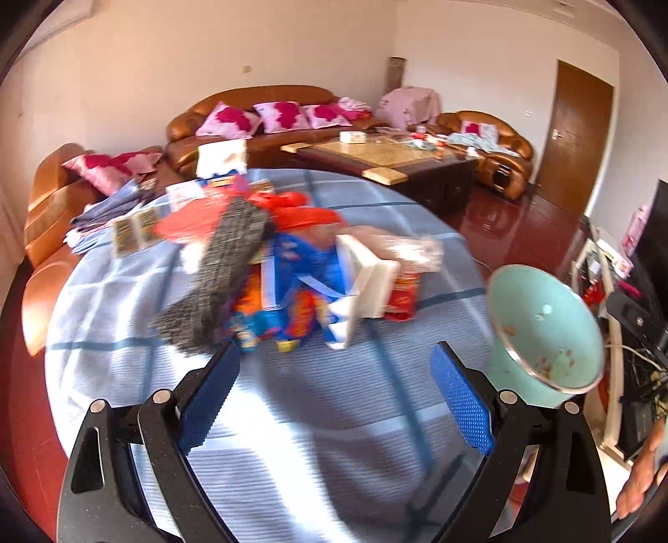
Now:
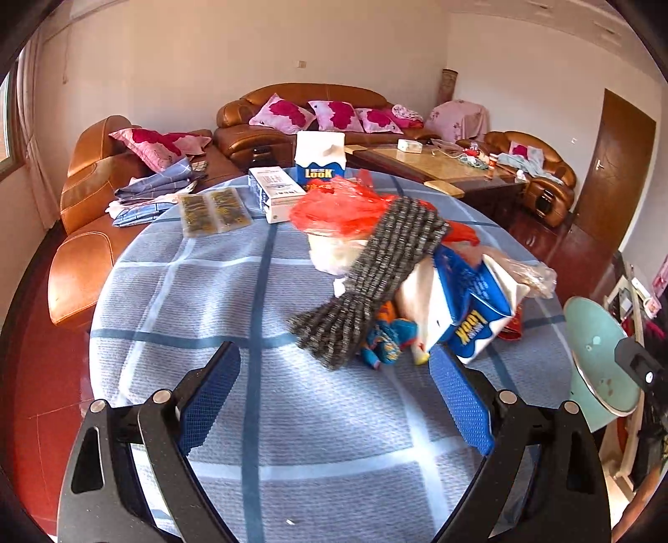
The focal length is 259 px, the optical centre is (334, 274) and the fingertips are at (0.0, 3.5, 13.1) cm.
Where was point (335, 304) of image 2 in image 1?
[184, 300]
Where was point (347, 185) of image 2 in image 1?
[214, 192]
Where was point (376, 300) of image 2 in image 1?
[214, 293]
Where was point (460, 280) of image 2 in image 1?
[313, 264]
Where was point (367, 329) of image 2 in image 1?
[216, 320]
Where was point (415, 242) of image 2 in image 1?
[240, 236]
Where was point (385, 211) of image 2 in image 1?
[224, 212]
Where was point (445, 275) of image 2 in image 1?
[278, 263]
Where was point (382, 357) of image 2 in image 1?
[241, 346]
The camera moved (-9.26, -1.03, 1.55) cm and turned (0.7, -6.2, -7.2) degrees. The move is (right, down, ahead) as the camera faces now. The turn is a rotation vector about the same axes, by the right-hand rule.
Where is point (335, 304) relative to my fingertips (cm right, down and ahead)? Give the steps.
Same point in image 1: (184, 300)
Lens distortion: too large to triangulate
Depth ~ 16.0 cm
Right of the camera = (x - centre x) * depth / focal length = (335 - 334) * 16.0 / 259 = 0.1 cm
Down from the camera = (y - centre y) * depth / focal length = (304 - 274) * 16.0 / 259 = 1.9 cm
Offset = (right, down, depth) - fingertips = (0.1, 1.9, 16.0) - (0.0, 3.5, 13.1) = (0.1, -1.6, 2.9) cm
Would the fingertips close on that exact spot? no
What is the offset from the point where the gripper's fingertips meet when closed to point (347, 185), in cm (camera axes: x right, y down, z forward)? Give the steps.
Same point in image 1: (214, 192)
Lens distortion: too large to triangulate
Depth ~ 21.6 cm
Right of the camera ~ 1.2 cm
Down from the camera ~ -7.8 cm
Offset = (right, down, depth) - fingertips = (1.2, -7.8, 21.6) - (0.0, 3.5, 13.1) = (1.2, -11.3, 8.5) cm
Would the fingertips close on that exact spot? no
